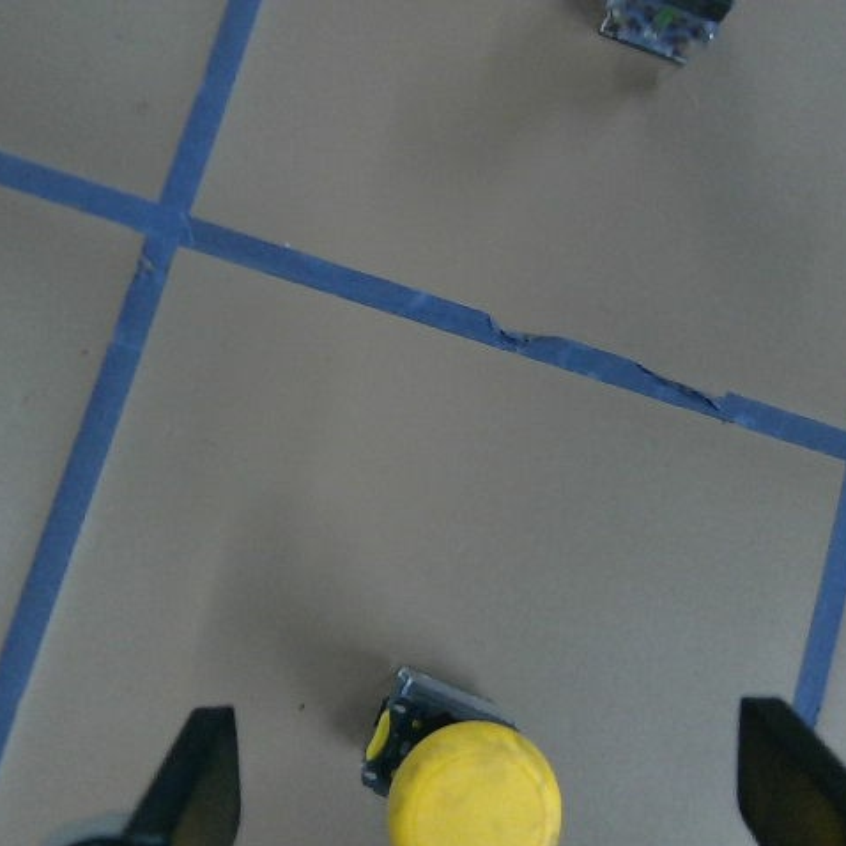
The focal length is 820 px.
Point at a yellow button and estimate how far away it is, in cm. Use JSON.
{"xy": [475, 786], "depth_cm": 18.5}
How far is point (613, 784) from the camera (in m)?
0.257
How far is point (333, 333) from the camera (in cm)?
25.9
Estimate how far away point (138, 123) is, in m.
0.257
